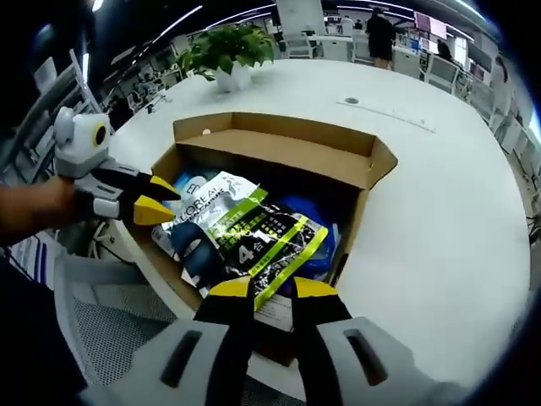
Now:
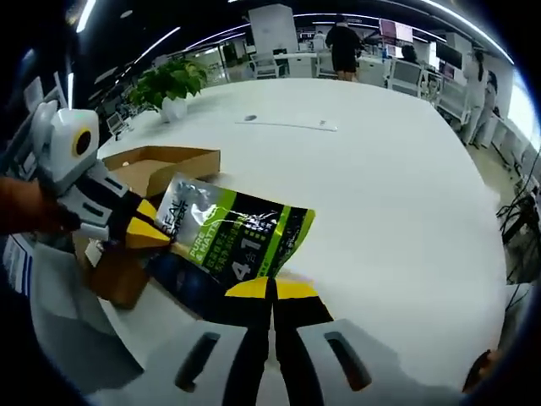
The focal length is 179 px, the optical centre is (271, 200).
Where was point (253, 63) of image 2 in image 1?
[285, 42]
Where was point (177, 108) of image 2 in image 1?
[242, 77]
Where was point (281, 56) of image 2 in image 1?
[314, 37]
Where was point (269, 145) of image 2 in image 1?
[395, 137]
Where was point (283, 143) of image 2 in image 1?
[406, 137]
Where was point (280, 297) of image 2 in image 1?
on the gripper
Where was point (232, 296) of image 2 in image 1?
on the gripper
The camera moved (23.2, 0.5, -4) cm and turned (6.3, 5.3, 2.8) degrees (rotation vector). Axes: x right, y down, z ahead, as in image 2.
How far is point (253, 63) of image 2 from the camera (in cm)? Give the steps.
Same point in image 1: (285, 42)
Lens distortion: too large to triangulate
Estimated depth ≈ 264.3 cm
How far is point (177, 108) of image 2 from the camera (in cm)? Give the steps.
Same point in image 1: (242, 77)
Lens distortion: too large to triangulate
Estimated depth ≈ 65.3 cm
